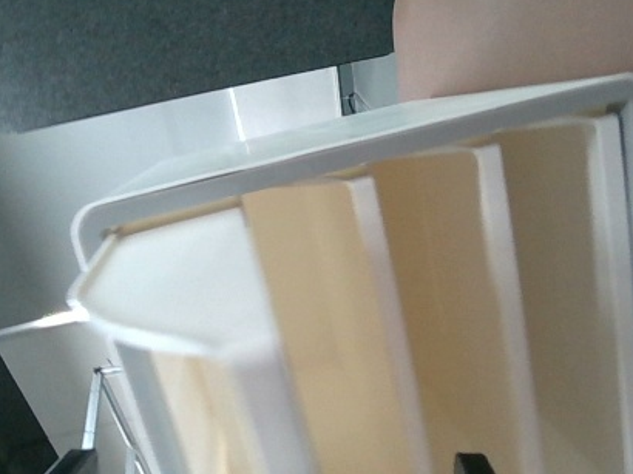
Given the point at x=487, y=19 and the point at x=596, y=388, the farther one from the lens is the point at x=487, y=19.
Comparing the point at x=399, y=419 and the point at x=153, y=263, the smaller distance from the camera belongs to the point at x=153, y=263.
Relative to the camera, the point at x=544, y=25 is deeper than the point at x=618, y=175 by 77 mm.
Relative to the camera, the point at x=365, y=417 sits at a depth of 352 mm.
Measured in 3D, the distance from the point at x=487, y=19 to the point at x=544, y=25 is 83 mm.
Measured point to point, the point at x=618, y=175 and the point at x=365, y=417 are 194 mm apart.
